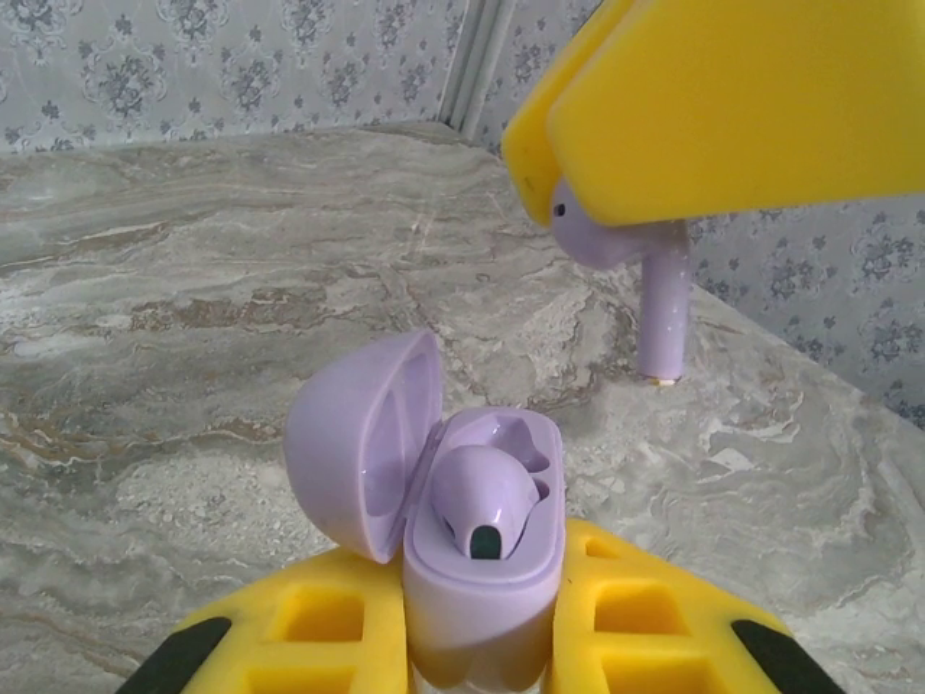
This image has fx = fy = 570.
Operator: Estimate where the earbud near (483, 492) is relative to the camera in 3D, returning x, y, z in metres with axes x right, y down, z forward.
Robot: (0.002, 0.017, 0.067)
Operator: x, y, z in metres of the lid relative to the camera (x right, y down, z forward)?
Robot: (-0.012, 0.008, 0.066)
